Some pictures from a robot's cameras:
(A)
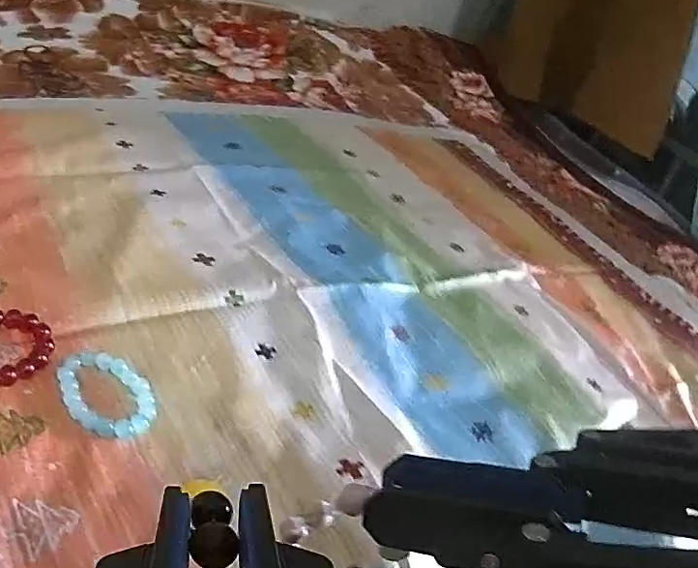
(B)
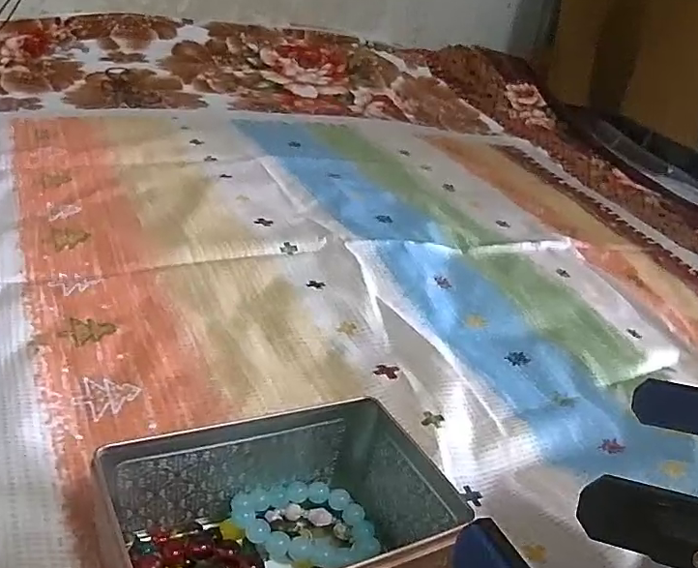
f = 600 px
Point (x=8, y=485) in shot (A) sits 0.267 meters from the camera.
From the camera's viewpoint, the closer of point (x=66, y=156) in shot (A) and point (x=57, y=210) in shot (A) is point (x=57, y=210) in shot (A).
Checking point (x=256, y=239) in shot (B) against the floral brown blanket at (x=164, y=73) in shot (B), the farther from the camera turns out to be the floral brown blanket at (x=164, y=73) in shot (B).
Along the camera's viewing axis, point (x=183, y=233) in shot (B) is 0.524 meters out.
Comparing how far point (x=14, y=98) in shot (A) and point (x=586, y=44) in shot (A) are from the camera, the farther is point (x=586, y=44) in shot (A).
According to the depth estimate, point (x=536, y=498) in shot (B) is 0.344 meters from the camera.
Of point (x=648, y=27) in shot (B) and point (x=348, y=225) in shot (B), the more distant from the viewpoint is point (x=648, y=27) in shot (B).
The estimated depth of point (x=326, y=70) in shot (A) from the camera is 1.073 meters.
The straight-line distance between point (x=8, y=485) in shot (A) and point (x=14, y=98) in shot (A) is 0.583 meters.
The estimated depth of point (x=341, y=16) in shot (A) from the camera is 1.259 meters.
